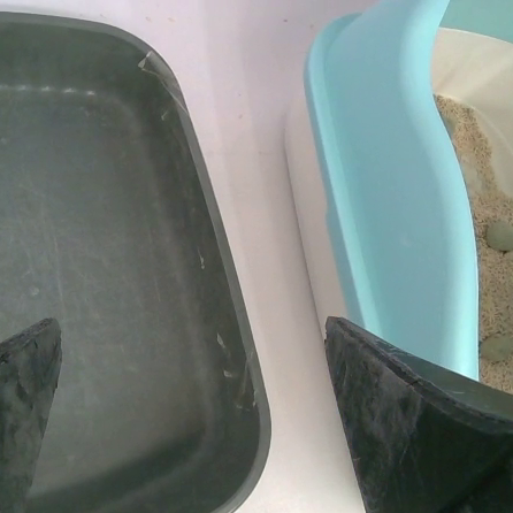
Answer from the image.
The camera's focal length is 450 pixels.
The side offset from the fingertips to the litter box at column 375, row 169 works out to 121 mm to the right.
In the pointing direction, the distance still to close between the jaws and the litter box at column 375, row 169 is 163 mm.
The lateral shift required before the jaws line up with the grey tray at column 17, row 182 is 132 mm to the left.
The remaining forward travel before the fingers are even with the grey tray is 186 mm.
